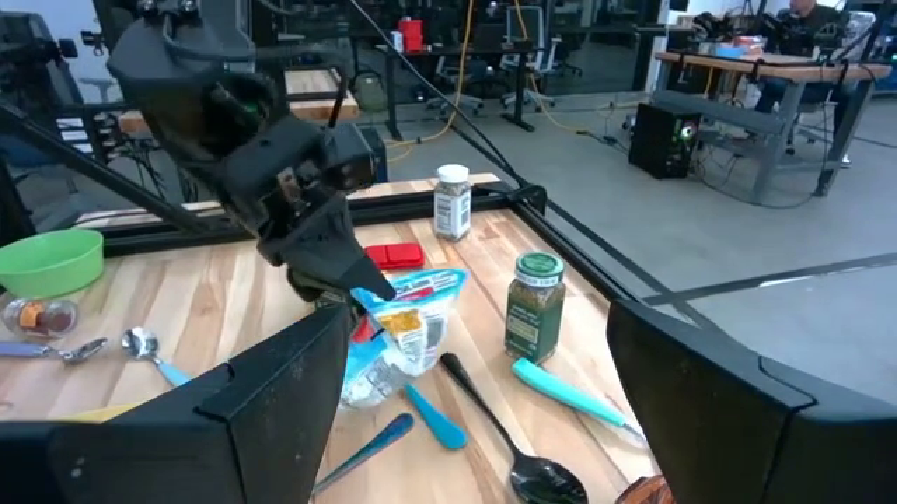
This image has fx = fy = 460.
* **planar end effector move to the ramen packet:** left 0.051 metres; down 0.125 metres
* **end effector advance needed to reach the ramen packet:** 0.169 metres
